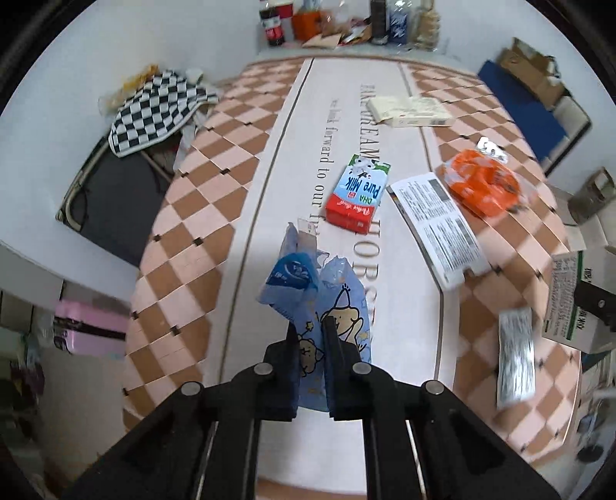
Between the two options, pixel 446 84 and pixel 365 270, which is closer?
pixel 365 270

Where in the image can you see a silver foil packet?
[516,361]

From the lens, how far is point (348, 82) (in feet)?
1.424

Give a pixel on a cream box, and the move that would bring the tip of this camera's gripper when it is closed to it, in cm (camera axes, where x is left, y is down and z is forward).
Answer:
[407,112], offset (-18.3, -31.2, 22.9)

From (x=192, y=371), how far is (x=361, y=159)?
36.2 cm

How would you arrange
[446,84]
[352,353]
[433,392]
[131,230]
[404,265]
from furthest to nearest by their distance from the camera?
1. [131,230]
2. [446,84]
3. [404,265]
4. [352,353]
5. [433,392]

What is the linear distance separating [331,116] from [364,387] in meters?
0.440

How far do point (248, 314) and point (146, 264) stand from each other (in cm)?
19.8

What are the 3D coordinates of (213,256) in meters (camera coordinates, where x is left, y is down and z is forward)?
(0.130, -0.003, 0.301)

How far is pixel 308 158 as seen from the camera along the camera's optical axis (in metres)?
0.346

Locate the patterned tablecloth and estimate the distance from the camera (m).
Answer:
[270, 215], 0.314 m

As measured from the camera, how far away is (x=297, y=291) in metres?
0.105

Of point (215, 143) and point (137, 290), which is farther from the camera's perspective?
point (215, 143)

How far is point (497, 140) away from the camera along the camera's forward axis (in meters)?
0.336

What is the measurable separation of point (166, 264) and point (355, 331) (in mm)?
292

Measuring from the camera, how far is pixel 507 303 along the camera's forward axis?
23.0 cm

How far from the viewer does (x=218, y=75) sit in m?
0.792

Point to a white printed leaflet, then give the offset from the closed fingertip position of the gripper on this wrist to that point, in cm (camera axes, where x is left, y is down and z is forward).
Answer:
(438, 227), offset (-16.6, -7.6, 14.6)

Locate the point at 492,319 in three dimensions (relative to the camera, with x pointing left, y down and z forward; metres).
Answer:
(-0.228, 0.076, 0.227)

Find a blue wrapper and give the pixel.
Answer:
[303,285]

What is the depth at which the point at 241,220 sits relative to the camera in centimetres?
31.6

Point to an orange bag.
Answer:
(480,185)

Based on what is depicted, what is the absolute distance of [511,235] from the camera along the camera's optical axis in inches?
10.34
